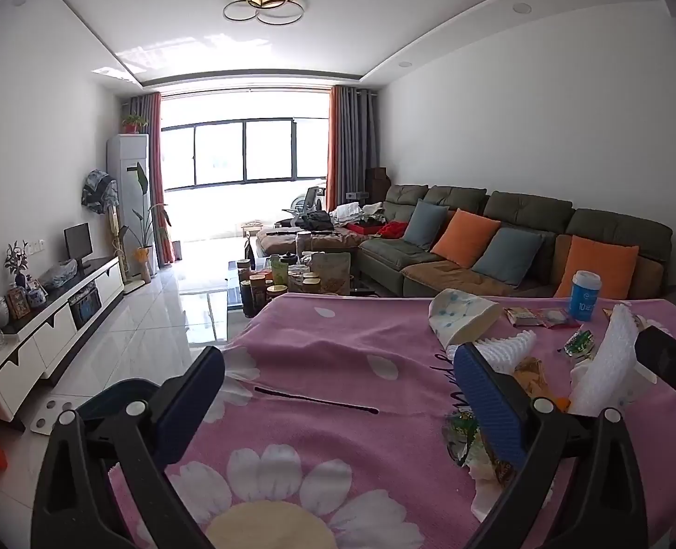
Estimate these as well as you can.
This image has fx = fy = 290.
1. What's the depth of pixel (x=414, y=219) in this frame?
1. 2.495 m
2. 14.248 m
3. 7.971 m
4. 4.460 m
1.
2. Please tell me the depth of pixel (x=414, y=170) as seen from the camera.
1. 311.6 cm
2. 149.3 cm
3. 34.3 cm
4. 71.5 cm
1.
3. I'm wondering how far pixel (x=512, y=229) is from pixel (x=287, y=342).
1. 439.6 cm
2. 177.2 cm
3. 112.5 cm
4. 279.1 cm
2.
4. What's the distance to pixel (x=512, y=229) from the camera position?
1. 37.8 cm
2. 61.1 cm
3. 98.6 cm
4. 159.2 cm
4.
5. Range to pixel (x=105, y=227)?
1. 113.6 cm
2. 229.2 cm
2.
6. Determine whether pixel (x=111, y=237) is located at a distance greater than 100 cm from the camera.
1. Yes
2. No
1.
